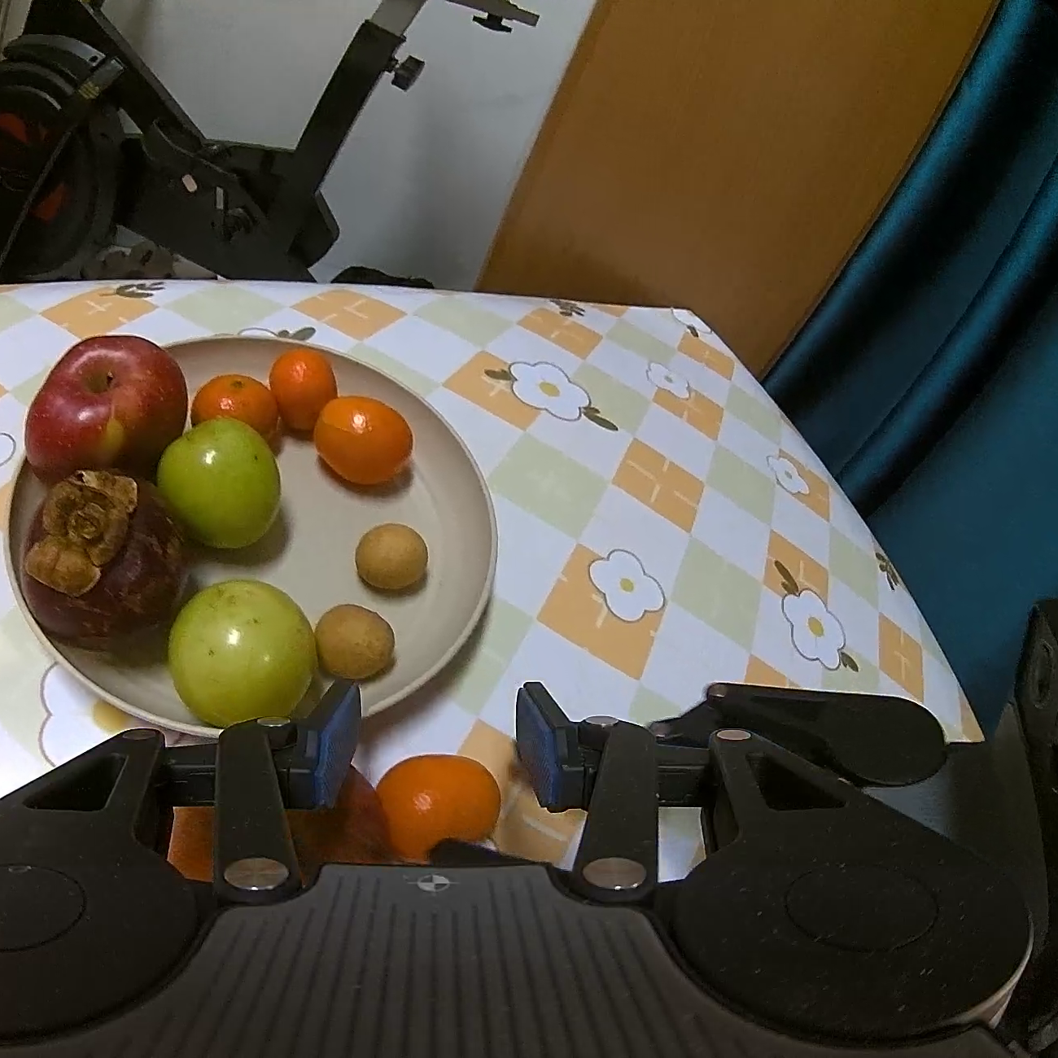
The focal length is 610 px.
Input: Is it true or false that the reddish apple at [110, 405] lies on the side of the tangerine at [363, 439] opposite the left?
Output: false
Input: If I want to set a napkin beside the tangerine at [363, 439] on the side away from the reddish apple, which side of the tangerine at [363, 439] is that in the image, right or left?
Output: right
